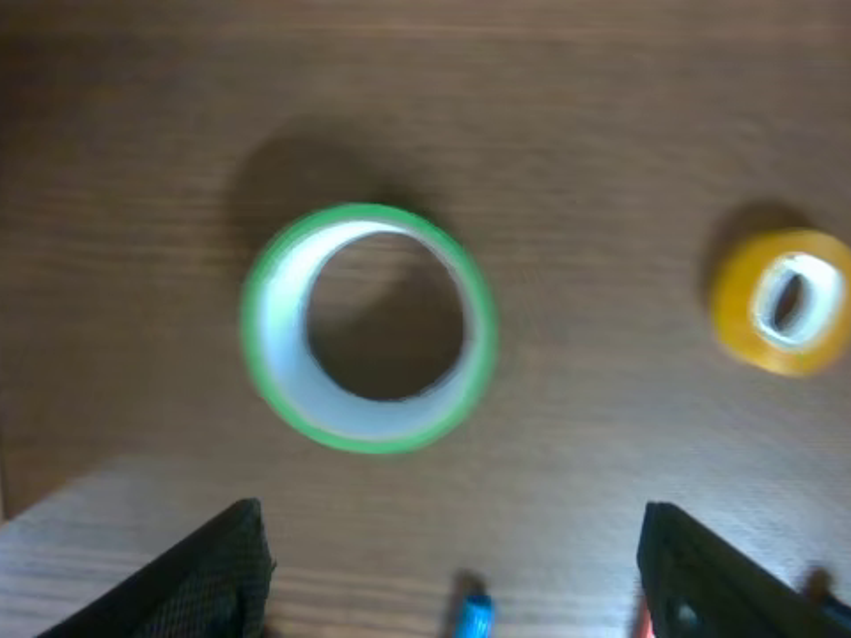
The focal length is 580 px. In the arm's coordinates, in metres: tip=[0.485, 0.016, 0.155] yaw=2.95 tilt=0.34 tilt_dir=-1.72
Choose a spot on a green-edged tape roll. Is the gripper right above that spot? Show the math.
Green-edged tape roll: pixel (359, 424)
Spot straight below the gripper: (464, 387)
Error right in the picture ≈ -0.041 m
Error up in the picture ≈ -0.017 m
Picture right, in the arm's axes = (cos(yaw), sin(yaw)) = (cos(2.95), sin(2.95)) = (-0.982, 0.190)
Picture up, in the arm's axes = (-sin(yaw), cos(yaw)) = (-0.190, -0.982)
Move = error right × picture right + error up × picture up = -0.041 × (-0.982, 0.190) + (-0.017) × (-0.190, -0.982) = (0.043, 0.009) m
New position = tip + move = (0.485, 0.016) + (0.043, 0.009) = (0.528, 0.025) m
Distance to move = √(0.043² + 0.009²) = 0.044 m
Lined up (within 0.02 m)? 0.044 ≥ 0.02, so no
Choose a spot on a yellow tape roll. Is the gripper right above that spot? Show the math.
Yellow tape roll: pixel (795, 344)
Spot straight below the gripper: (464, 387)
Error right in the picture ≈ 0.134 m
Error up in the picture ≈ 0.013 m
Picture right, in the arm's axes = (cos(yaw), sin(yaw)) = (cos(2.95), sin(2.95)) = (-0.982, 0.190)
Picture up, in the arm's axes = (-sin(yaw), cos(yaw)) = (-0.190, -0.982)
Move = error right × picture right + error up × picture up = 0.134 × (-0.982, 0.190) + 0.013 × (-0.190, -0.982) = (-0.134, 0.013) m
New position = tip + move = (0.485, 0.016) + (-0.134, 0.013) = (0.351, 0.029) m
Distance to move = √((-0.134)² + 0.013²) = 0.135 m
Lined up (within 0.02 m)? 0.135 ≥ 0.02, so no
